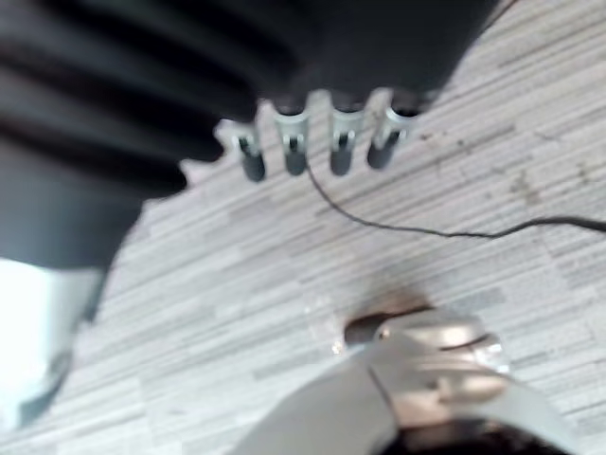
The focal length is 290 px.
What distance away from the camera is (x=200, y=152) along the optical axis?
0.097 meters

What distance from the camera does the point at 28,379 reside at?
0.145 meters

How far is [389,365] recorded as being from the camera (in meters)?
0.135

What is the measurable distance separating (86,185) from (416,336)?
0.721 ft

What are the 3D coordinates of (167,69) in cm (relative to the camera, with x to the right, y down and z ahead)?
(-3.3, -4.4, 7.4)

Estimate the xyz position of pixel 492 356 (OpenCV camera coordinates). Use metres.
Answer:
(0.146, 0.087, 0.210)

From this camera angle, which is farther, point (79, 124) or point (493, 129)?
point (493, 129)

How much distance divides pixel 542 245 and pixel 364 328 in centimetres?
34.5

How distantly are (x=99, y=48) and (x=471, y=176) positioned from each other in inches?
24.28

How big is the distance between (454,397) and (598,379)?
588 mm

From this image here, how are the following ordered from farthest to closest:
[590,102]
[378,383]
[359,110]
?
[590,102] → [378,383] → [359,110]

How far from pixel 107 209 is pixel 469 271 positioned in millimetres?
575

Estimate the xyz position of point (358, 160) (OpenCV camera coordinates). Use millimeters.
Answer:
(137, -170, 619)

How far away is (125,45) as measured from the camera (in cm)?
6.9

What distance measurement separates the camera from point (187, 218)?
0.732 m

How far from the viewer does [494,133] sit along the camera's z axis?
54.5 centimetres

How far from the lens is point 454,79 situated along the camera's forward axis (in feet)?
1.927

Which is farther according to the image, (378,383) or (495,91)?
(495,91)

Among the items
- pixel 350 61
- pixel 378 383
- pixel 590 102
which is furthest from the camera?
pixel 590 102

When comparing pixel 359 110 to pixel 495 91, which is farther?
pixel 495 91

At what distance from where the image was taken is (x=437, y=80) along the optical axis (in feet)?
0.225

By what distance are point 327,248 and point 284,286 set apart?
0.406 feet

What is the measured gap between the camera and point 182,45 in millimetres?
74
